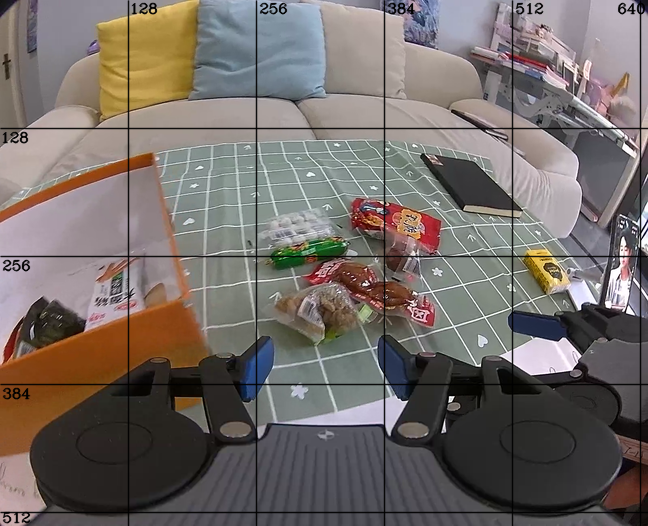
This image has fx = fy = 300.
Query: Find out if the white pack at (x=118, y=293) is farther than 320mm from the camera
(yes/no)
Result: No.
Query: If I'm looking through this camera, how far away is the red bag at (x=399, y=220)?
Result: Around 363mm.
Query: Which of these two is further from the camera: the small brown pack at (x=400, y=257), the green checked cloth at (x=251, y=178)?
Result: The green checked cloth.
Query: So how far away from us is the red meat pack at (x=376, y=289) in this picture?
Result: Around 284mm.
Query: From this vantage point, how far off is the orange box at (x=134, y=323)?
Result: Around 124mm.
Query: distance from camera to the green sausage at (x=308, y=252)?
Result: Around 315mm.
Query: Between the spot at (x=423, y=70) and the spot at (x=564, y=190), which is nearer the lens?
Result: The spot at (x=564, y=190).
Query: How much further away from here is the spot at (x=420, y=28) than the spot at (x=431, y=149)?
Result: Around 363mm.
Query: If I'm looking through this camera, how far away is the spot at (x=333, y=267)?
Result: Around 308mm.
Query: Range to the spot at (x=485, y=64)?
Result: Around 1176mm.
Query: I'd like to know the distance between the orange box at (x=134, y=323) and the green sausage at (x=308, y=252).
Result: Around 210mm.
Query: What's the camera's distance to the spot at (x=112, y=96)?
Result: Around 708mm.
